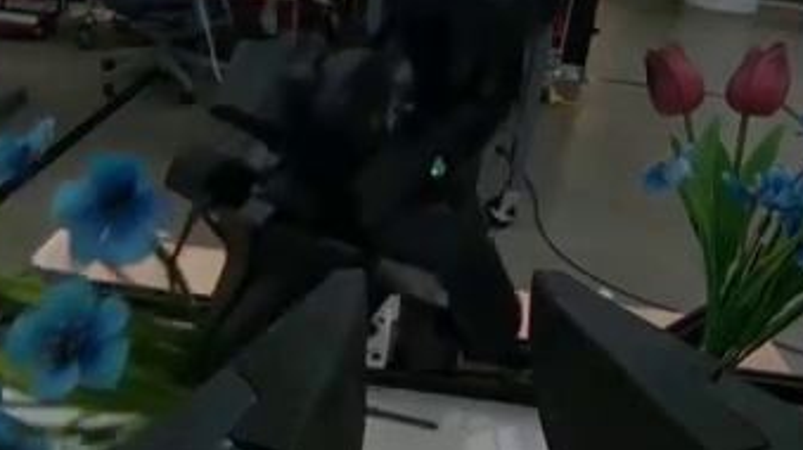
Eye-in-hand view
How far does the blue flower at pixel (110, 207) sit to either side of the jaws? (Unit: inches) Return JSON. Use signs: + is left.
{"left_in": 3.4}

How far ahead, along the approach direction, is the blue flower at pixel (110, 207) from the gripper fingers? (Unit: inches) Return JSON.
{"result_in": 4.0}

